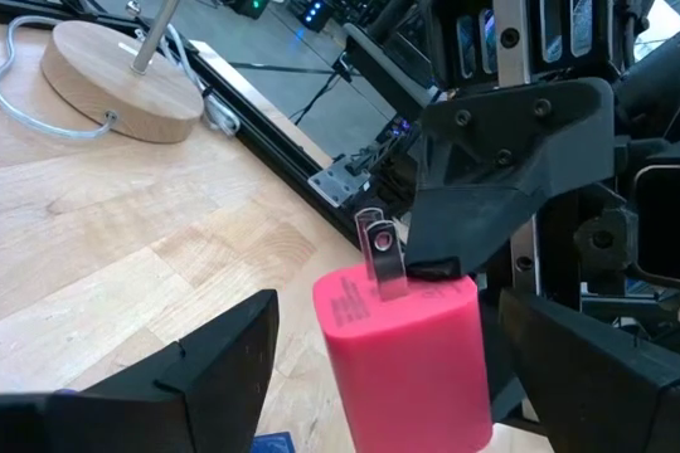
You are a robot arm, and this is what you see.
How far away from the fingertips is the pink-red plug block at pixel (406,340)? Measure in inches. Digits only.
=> 1.1
